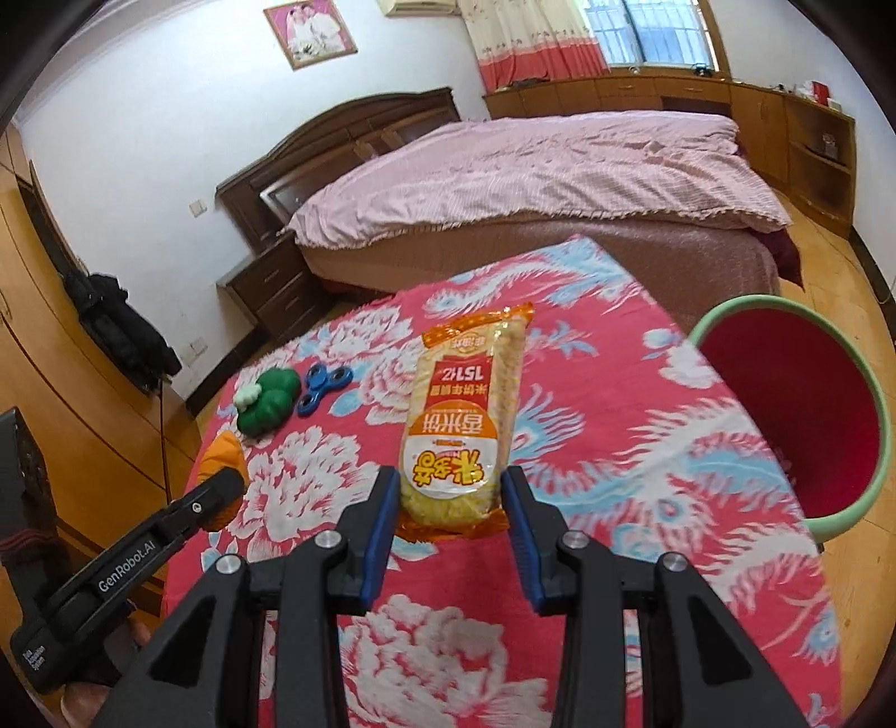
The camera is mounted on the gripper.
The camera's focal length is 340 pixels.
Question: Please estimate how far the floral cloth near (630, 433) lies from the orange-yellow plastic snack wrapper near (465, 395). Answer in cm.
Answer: 13.7 cm

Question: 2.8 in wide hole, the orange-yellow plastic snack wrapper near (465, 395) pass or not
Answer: yes

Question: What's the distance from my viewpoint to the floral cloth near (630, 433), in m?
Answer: 0.198 m

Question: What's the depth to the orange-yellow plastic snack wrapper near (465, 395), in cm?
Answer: 12.1 cm

